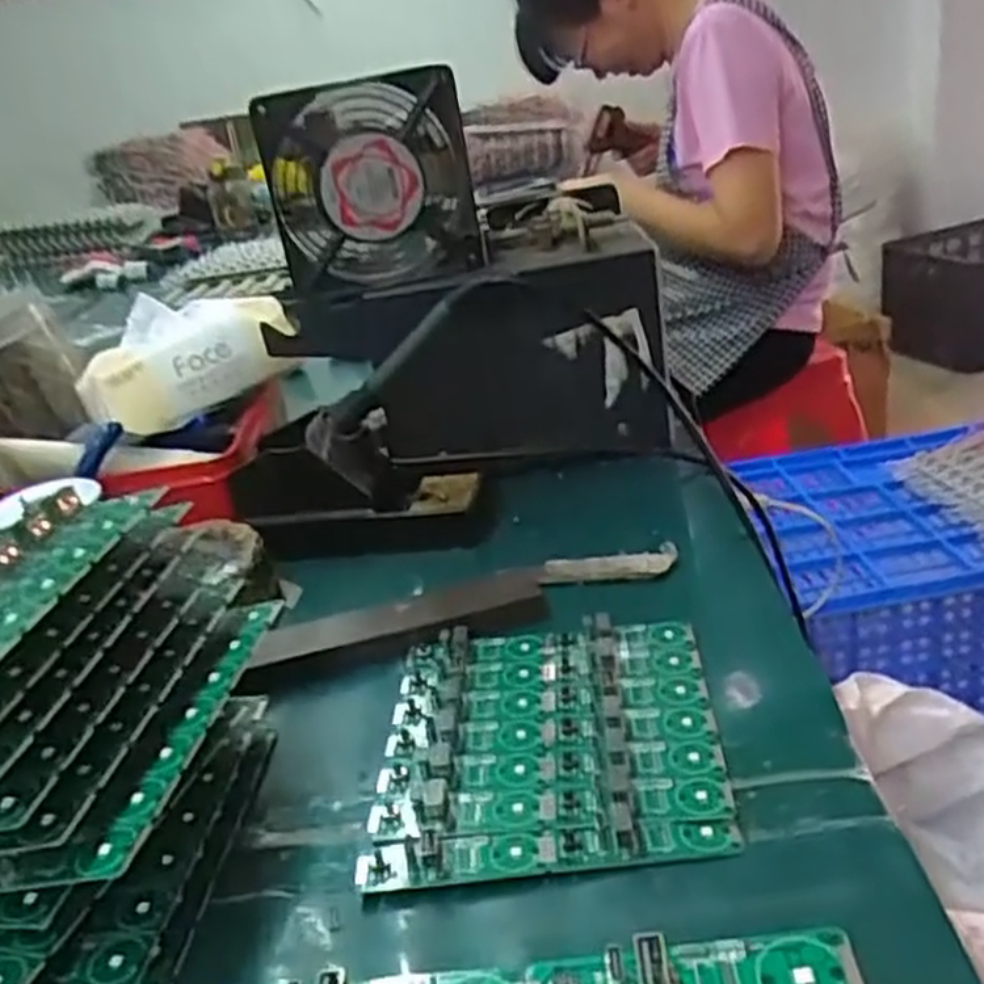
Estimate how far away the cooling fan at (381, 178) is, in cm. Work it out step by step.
Edges: (347, 80), (384, 287)
Real size ~ 12.4 cm
Size in pixels = sqrt((384 - 347)**2 + (287 - 80)**2) = 210 px
Focal length ~ 960 px
Depth = focal length * real size / size in pixels = 960 * 12.4 / 210 = 56.7 cm
